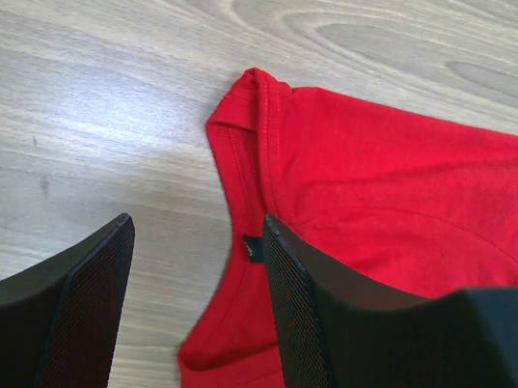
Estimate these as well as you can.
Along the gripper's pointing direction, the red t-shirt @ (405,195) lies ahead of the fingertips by 7 centimeters.
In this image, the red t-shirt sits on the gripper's right.
